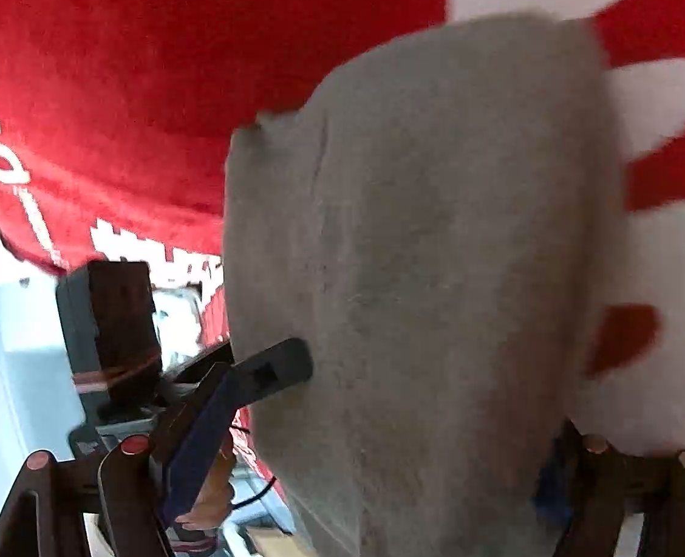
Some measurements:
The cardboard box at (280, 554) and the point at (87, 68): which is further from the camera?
It's the cardboard box at (280, 554).

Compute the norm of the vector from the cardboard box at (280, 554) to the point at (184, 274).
The distance is about 86.9 cm.

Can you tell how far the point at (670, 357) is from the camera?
I'd estimate 6.5 cm.

